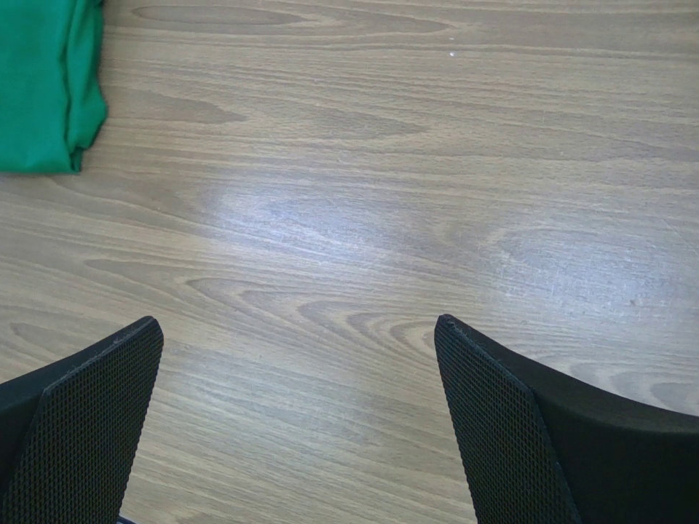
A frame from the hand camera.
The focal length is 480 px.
Of pixel x=60, y=31 and the wooden table at x=392, y=163, which has the smaller depth?
Answer:
wooden table at x=392, y=163
Tell me the distance between the camera and pixel x=332, y=41. Give it in centimeters.
Answer:
34.5
Camera distance of pixel x=252, y=462 (centimeters)?
Answer:
32.5
Please estimate how far pixel x=411, y=313 lies from the wooden table at x=392, y=163. Give it in centimeters.
Answer:
10.2
What distance separates pixel x=60, y=31 from pixel x=495, y=63 (centimeters)?
Answer:
34.8
Is pixel x=44, y=501 or pixel x=226, y=454 the nearer one?
Answer:
pixel x=44, y=501
